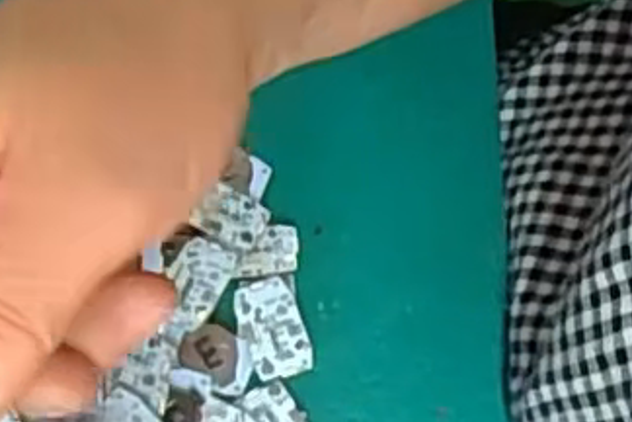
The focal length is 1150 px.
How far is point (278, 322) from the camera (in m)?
0.35
